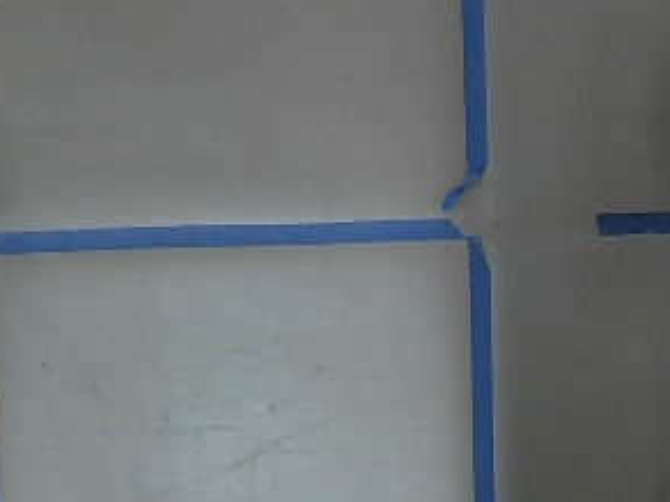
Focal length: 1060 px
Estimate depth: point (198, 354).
around 51.2 cm
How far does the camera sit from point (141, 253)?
around 51.2 cm
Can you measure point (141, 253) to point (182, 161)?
around 4.7 cm
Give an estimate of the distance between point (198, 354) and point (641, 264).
around 21.4 cm
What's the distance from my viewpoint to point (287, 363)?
around 50.8 cm
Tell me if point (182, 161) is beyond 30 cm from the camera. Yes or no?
yes
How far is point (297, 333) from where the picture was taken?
around 50.7 cm
